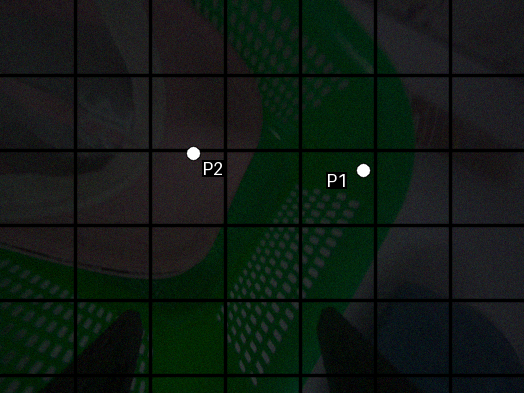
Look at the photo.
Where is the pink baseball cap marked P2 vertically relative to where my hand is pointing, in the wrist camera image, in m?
Up by 0.037 m
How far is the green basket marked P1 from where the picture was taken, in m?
0.152 m
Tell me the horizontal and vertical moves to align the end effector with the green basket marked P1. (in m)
Right by 0.091 m, up by 0.033 m
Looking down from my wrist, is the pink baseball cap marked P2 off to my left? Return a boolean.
True
